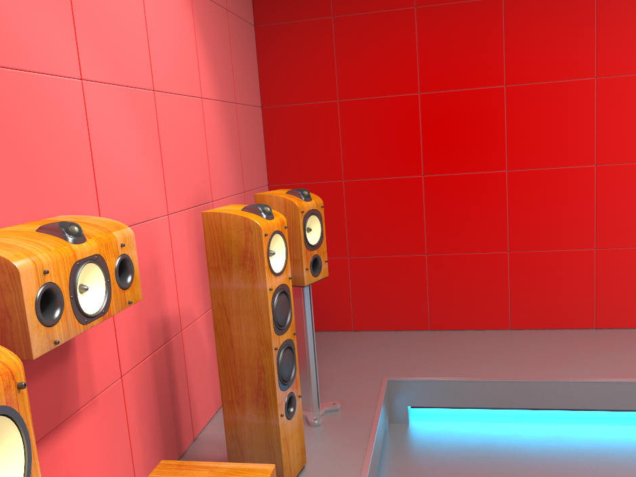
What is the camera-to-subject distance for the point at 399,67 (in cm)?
363

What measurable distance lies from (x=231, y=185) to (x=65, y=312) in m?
1.89

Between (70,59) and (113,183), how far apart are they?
0.42 meters

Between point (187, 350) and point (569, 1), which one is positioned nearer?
point (187, 350)

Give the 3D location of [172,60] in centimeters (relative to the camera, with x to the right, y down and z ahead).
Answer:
(-62, -76, 257)

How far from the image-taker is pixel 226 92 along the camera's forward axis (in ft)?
10.5

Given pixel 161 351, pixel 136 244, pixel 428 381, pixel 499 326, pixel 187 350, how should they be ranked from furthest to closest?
pixel 499 326 → pixel 428 381 → pixel 187 350 → pixel 161 351 → pixel 136 244

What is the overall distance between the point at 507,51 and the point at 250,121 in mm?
1564

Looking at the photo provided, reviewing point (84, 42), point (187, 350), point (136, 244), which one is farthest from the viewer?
point (187, 350)

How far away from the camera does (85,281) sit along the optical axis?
1525mm

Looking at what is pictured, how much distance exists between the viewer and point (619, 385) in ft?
9.56

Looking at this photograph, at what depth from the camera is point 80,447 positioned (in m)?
1.82

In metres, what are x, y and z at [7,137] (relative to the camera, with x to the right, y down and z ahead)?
(-0.81, -0.26, 1.57)

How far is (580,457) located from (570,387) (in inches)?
14.2

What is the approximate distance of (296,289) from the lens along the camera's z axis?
2.70 m

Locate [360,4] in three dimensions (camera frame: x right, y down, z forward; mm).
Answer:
(258, -1411, 3615)

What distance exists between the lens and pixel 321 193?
152 inches

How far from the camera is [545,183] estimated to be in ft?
11.8

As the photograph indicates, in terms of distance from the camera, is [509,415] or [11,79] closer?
[11,79]

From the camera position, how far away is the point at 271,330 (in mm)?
2074

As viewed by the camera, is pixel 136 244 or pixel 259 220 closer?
pixel 259 220

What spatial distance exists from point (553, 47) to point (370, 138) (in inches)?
46.1

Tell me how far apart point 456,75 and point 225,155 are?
58.2 inches
